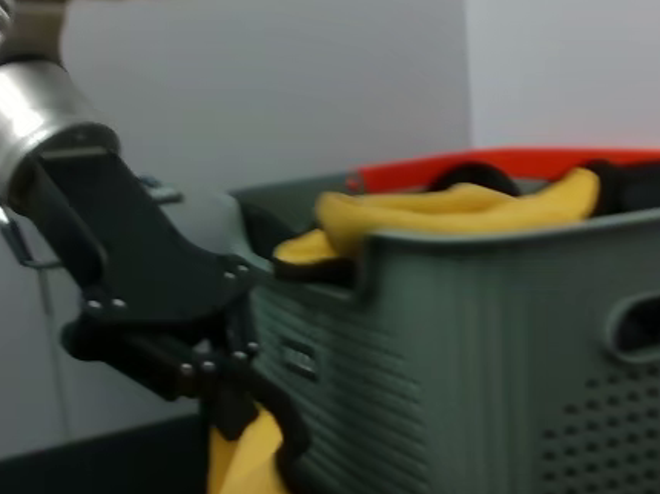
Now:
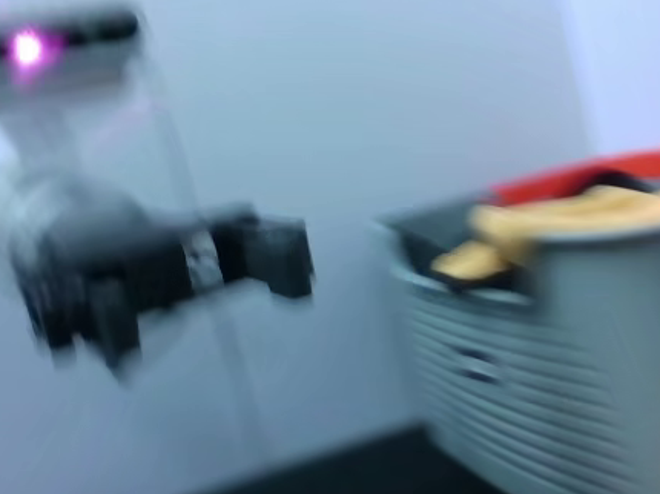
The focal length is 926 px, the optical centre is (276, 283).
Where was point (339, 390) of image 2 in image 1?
hidden
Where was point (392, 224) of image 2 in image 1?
[239, 198]
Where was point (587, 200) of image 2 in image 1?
[441, 196]
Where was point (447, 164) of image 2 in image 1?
[315, 137]
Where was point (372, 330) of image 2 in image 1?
hidden
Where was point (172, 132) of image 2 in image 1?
hidden
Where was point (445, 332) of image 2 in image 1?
[274, 317]
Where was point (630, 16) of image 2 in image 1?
[522, 11]
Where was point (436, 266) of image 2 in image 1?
[270, 244]
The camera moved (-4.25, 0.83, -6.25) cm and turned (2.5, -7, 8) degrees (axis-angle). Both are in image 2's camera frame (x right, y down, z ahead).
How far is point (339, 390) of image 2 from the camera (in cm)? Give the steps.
In image 1: hidden, so can't triangulate
Depth ≈ 86.8 cm
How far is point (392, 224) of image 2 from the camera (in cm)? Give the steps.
In image 1: (239, 198)
Lens distortion: small
With the camera's turn undone = (239, 198) rotated by (-2.5, 7, -8) degrees = (343, 236)
Disparity in x = 343 - 392 = -49 px
Pixels from centre = 343 - 276 = 67 px
Depth = (focal length × move right - pixels from centre × move ahead) / disparity = (926 × (-4.25) - 67 × (-6.25)) / (-49) = (-3935.5 - (-418.75)) / (-49) = -3516.75 / (-49) = 71.8 cm
